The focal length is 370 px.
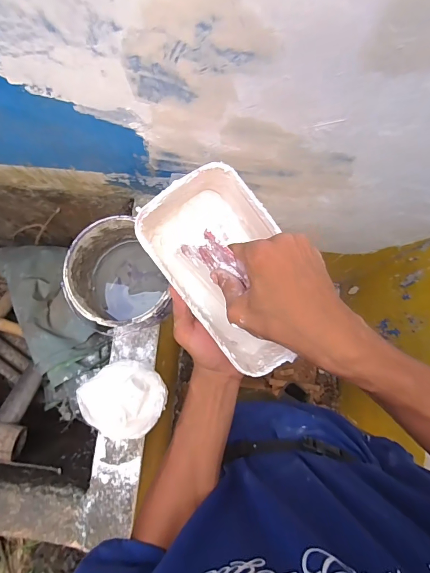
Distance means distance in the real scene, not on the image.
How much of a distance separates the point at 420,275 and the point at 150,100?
0.811m

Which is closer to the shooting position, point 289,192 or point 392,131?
point 392,131

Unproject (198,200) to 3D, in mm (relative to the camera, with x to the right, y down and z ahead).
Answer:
(-18, -96, 398)

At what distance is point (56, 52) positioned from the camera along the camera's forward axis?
0.421m

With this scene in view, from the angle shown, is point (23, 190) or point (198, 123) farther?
point (23, 190)

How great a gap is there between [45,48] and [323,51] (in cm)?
31.9

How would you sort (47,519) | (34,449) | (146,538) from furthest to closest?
(34,449), (47,519), (146,538)

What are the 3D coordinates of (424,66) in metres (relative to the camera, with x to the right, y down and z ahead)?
(0.225, -0.238, 0.388)

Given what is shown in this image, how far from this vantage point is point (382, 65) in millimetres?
394

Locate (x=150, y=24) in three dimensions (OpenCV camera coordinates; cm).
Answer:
(-6.7, -27.4, 37.1)

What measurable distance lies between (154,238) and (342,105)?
304mm

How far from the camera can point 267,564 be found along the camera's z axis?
30.1 cm

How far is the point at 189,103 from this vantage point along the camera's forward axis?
1.612 ft

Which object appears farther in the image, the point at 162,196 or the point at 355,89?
the point at 355,89

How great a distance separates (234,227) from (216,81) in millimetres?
194

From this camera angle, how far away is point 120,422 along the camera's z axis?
2.297 feet

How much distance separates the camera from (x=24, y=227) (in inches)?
46.49

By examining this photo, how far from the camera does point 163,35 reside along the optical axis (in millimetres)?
383

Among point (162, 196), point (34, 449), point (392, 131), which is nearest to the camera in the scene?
point (162, 196)

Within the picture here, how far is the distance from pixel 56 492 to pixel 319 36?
868mm

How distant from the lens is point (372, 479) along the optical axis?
0.406 meters

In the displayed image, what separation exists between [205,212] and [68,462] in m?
0.814

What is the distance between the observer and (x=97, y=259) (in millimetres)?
719
